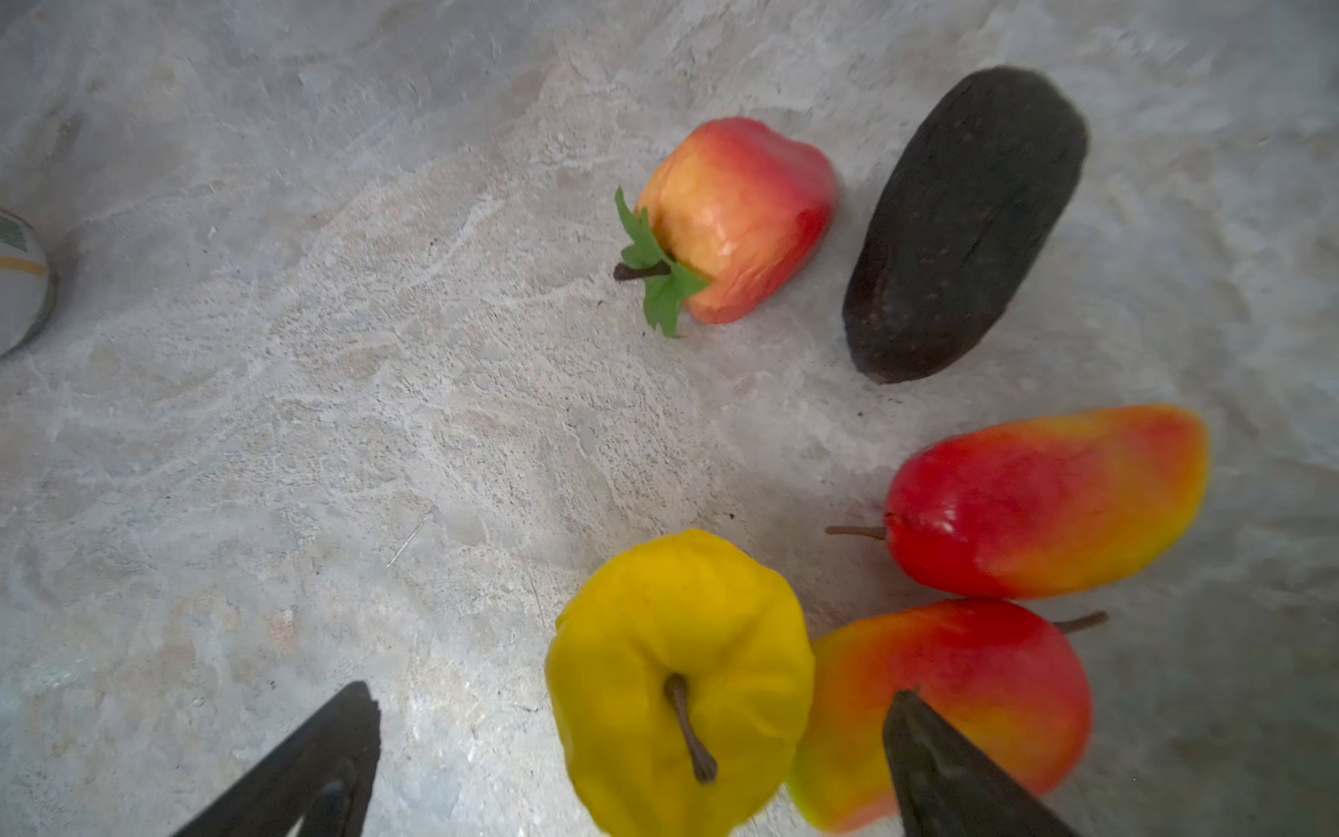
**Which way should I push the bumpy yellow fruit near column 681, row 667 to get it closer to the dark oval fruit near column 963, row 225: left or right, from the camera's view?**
Right

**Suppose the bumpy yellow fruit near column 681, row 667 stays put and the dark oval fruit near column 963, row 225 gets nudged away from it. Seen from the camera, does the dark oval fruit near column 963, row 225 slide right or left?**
Right

